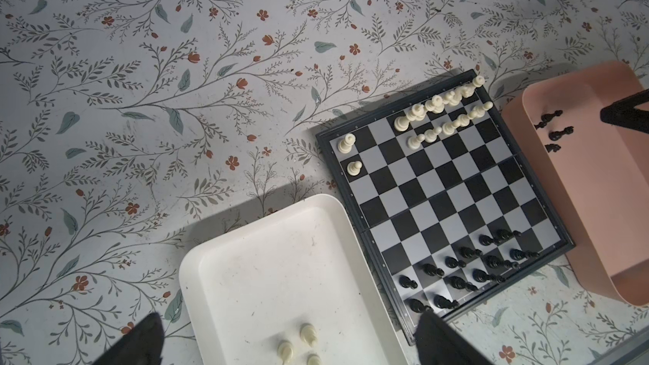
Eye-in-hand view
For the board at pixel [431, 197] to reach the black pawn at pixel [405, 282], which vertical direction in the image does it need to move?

down

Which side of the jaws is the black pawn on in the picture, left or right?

right

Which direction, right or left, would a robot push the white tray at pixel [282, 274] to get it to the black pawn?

right

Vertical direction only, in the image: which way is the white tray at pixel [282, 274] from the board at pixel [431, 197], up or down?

down

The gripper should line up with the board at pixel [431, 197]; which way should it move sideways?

right

